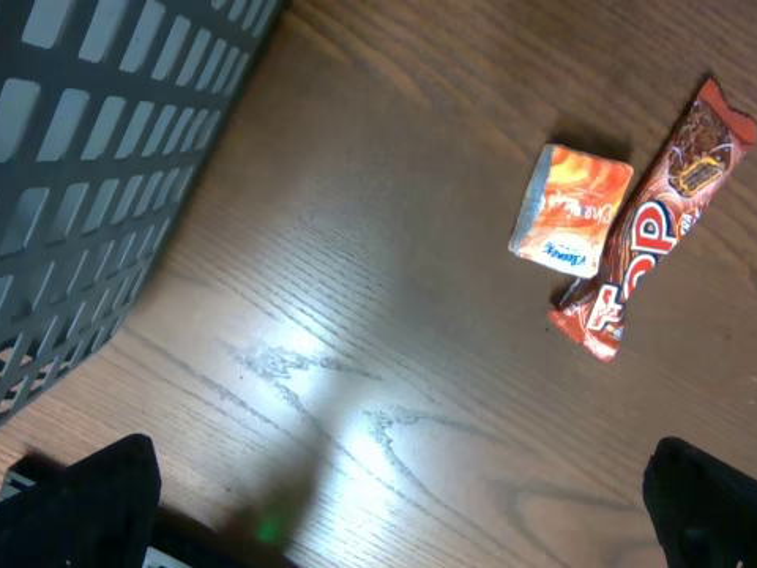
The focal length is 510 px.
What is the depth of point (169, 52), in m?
0.214
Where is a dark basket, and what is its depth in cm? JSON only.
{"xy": [63, 97], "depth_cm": 16.5}
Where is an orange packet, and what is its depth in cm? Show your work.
Position in the image: (578, 183)
Endpoints: (549, 267), (589, 154)
Span in pixels = √((589 − 549)² + (267 − 154)²) = 120 px
Physical span ≈ 7.2 cm
Distance = focal length × physical span / span in pixels = 510 × 7.2 / 120 = 30.6 cm
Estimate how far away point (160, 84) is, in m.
0.220
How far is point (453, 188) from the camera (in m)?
0.346
